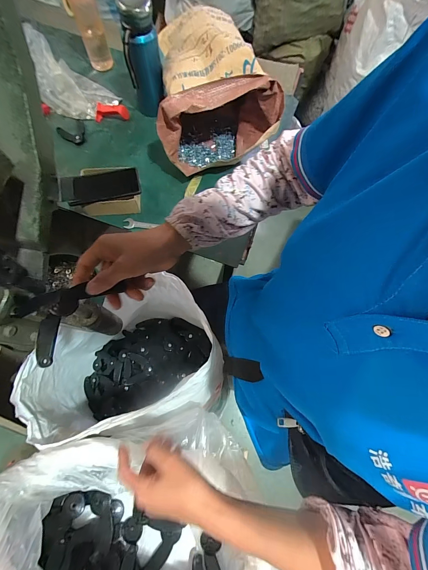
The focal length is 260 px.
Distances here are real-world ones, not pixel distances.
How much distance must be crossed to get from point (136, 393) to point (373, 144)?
672mm

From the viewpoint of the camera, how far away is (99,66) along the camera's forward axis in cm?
69.5

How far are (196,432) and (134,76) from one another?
76.0 cm

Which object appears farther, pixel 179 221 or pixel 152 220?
pixel 152 220

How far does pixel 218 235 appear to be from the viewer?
0.333m

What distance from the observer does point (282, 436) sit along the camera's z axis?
0.372 metres

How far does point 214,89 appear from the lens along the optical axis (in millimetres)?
531

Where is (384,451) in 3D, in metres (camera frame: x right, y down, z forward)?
(0.120, 0.118, 0.184)

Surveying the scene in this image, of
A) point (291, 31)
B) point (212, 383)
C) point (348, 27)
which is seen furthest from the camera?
point (291, 31)

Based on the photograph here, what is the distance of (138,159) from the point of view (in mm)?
677

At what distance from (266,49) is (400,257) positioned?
211.3 cm

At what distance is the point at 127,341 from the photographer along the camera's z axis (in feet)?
2.438

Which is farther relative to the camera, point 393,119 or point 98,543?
point 98,543

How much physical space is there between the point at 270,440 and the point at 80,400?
487 mm

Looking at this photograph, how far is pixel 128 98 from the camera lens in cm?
70.7

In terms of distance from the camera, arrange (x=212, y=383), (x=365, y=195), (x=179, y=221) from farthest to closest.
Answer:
(x=212, y=383) → (x=179, y=221) → (x=365, y=195)

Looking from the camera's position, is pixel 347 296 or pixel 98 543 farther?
pixel 98 543

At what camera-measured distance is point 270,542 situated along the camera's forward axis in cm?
27.7

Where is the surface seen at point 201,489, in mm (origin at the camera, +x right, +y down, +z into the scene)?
(-15, 241, 308)

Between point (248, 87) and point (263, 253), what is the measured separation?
1153 mm

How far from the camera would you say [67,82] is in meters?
0.616

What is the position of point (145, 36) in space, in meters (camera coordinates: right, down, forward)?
(-0.138, -0.499, 0.526)

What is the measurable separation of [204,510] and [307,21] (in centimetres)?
200.4
